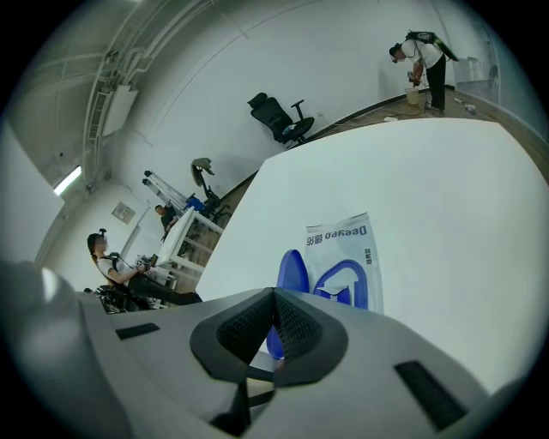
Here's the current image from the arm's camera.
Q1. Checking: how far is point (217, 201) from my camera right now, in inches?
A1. 85.1 inches

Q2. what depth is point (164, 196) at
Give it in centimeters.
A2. 238.1 centimeters

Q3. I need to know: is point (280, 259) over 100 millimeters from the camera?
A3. yes

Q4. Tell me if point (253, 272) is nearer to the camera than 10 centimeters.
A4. no

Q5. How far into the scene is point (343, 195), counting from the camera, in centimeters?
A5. 23.1 centimeters

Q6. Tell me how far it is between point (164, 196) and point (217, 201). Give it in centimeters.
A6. 153.4 centimeters

